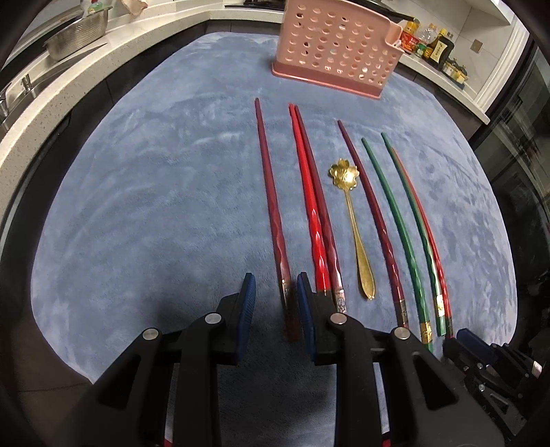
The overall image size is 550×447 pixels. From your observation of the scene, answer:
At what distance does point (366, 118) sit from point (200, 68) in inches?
10.23

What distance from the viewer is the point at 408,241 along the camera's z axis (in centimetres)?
16.2

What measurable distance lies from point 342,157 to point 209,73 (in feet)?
0.755

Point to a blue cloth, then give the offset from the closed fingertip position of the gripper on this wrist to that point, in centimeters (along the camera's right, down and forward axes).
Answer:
(155,206), offset (-9.3, -4.7, 1.4)

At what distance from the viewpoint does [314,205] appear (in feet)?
0.534

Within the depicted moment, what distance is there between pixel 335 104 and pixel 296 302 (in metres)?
0.249

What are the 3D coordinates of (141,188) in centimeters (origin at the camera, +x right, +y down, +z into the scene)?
(-11.2, -2.9, 14.9)

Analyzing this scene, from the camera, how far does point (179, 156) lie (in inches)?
6.61

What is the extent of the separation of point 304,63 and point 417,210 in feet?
0.802

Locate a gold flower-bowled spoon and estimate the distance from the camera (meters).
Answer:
(345,174), 0.173 meters

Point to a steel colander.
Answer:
(77,36)

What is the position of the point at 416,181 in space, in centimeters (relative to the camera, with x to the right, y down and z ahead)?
(16.6, -4.9, 20.5)

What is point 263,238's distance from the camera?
0.485ft

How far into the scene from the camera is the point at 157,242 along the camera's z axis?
133mm

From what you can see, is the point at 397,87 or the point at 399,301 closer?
the point at 399,301

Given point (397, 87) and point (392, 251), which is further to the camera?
point (397, 87)

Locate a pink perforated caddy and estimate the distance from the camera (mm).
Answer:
(339, 52), 212 mm

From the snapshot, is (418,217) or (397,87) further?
(397,87)

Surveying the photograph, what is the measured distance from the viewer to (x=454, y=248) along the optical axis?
174 millimetres

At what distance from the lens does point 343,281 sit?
0.143 metres

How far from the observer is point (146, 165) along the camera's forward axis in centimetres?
16.0
